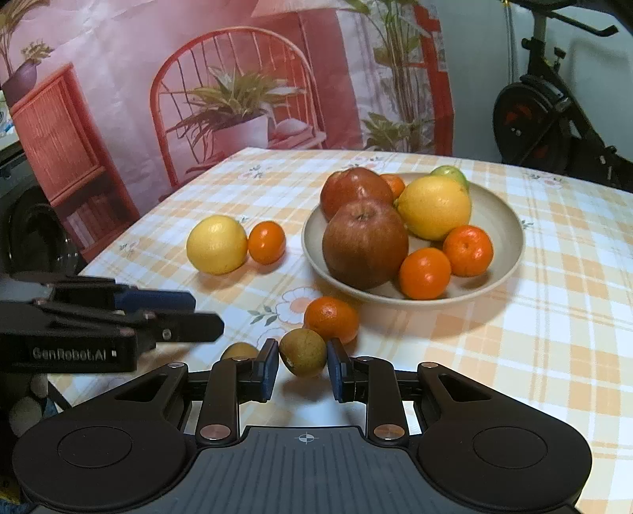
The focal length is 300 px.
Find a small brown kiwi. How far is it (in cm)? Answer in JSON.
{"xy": [304, 352], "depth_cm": 13.2}
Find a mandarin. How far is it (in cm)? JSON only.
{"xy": [266, 242], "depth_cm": 26.2}
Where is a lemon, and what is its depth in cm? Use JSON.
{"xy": [217, 244], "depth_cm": 25.3}
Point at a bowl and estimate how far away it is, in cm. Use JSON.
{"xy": [503, 214], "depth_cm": 22.2}
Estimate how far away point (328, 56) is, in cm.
60.3
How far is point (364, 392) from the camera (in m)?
0.094
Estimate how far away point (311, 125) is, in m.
0.709
